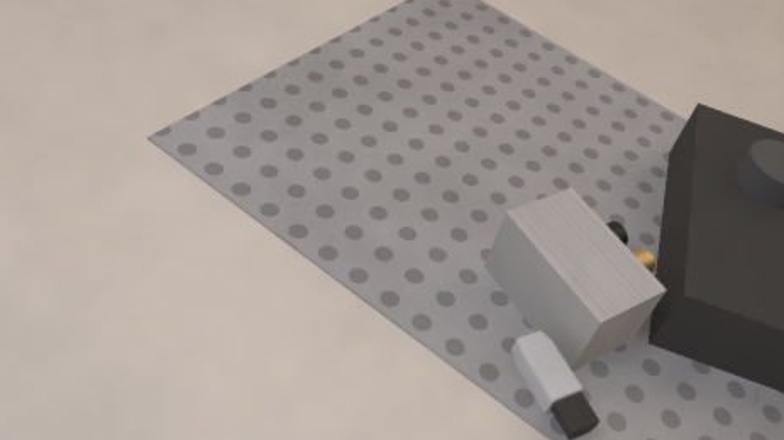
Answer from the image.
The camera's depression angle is 47 deg.
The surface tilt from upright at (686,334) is 0 deg.
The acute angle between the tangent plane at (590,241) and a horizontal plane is 0 deg.
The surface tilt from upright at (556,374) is 90 deg.
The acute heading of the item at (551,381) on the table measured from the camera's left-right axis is 66 deg.
